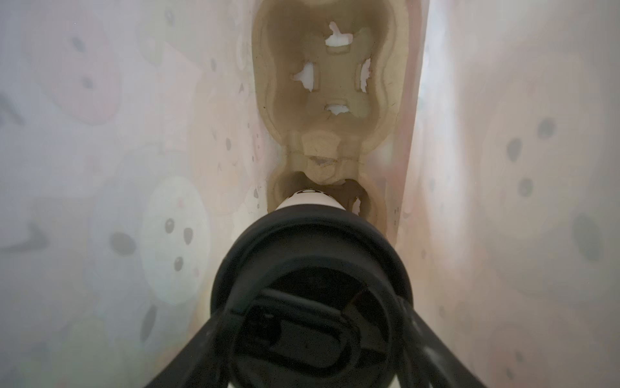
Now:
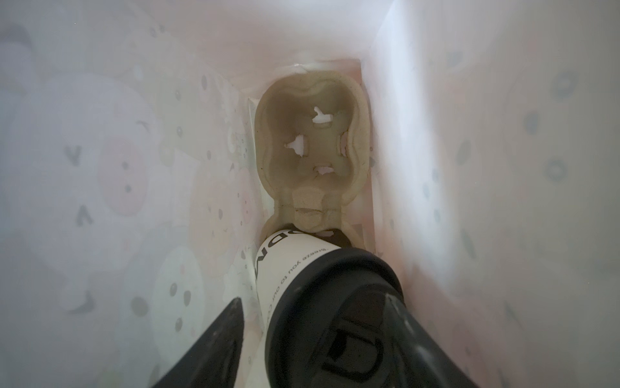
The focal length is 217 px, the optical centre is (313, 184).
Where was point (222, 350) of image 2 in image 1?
on the gripper
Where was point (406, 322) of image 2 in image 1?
on the gripper
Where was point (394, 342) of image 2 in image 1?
on the gripper
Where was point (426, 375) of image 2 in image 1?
on the gripper
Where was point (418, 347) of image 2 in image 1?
on the gripper
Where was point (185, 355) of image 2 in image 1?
on the gripper
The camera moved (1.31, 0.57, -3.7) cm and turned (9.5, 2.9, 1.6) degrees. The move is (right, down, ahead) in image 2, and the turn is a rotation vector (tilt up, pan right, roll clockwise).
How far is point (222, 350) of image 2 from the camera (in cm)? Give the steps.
Same point in image 1: it moves with the camera, so can't triangulate
Depth by eye ≈ 7.3 cm
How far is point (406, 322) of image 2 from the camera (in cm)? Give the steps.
Same point in image 1: it moves with the camera, so can't triangulate
Depth by eye ≈ 7.6 cm
